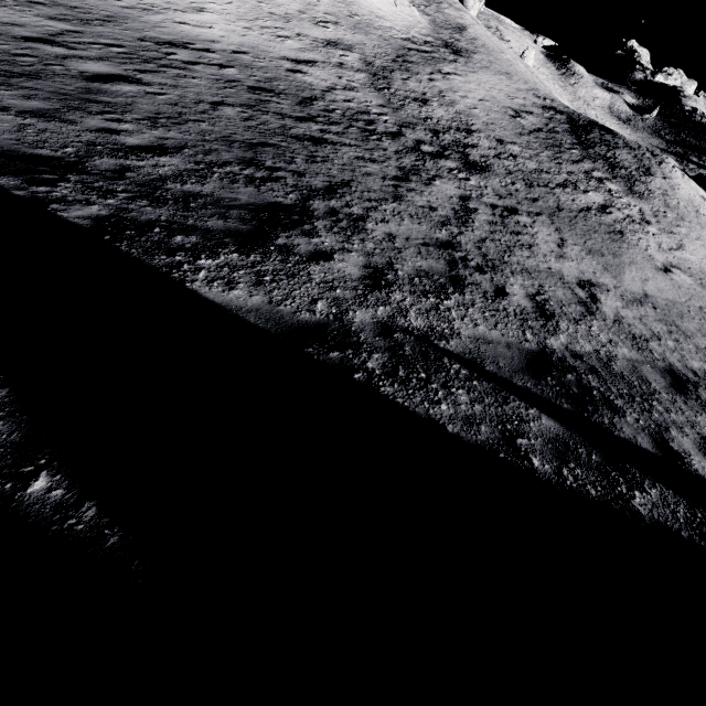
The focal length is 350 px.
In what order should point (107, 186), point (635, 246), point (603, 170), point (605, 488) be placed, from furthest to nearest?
point (603, 170), point (635, 246), point (107, 186), point (605, 488)

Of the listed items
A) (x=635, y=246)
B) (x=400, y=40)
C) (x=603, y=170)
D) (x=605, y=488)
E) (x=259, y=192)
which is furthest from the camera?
(x=400, y=40)

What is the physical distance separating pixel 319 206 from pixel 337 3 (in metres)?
30.7

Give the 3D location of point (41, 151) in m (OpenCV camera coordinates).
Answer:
(-5.46, -3.52, 6.18)

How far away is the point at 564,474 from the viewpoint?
12.0 ft

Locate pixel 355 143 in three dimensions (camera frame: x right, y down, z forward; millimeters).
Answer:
(102, -7745, 13078)

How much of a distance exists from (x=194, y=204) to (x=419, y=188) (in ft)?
25.5

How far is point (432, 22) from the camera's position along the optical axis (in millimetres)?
39562

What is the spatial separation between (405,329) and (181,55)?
16041 millimetres

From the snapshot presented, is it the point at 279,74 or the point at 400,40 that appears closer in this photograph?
the point at 279,74

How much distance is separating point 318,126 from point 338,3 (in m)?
23.6

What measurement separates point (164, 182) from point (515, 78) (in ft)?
137

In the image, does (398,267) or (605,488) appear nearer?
(605,488)

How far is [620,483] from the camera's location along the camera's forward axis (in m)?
3.84

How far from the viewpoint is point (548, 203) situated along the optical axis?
52.8 feet

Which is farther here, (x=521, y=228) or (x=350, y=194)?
(x=521, y=228)

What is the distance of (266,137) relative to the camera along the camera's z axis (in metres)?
10.6

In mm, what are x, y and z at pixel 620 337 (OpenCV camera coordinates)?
(6293, -376, 8305)

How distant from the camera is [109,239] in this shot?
4.69 meters

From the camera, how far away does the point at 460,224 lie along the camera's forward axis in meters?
10.4

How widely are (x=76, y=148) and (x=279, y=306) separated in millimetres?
5644

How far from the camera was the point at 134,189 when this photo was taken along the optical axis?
612cm

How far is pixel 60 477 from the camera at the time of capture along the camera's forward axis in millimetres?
2176
